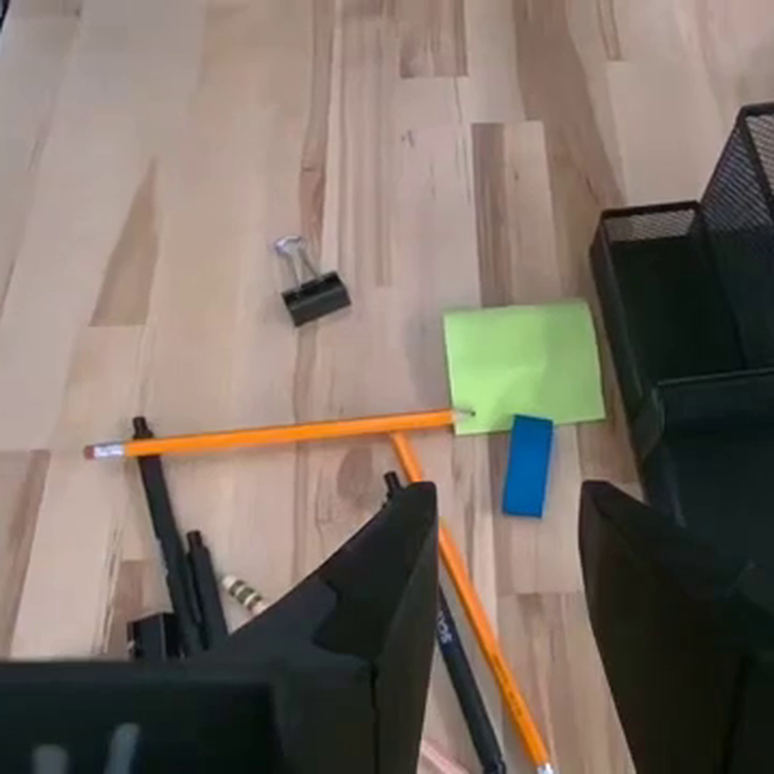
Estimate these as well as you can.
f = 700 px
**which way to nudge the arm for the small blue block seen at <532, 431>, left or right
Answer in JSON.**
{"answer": "right"}

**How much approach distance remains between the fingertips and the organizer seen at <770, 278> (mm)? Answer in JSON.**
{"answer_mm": 193}

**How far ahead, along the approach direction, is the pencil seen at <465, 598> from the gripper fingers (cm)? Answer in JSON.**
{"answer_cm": 16.5}

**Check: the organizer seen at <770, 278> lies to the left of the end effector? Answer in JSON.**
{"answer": false}

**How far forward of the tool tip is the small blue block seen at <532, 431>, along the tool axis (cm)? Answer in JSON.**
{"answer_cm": 21.6}

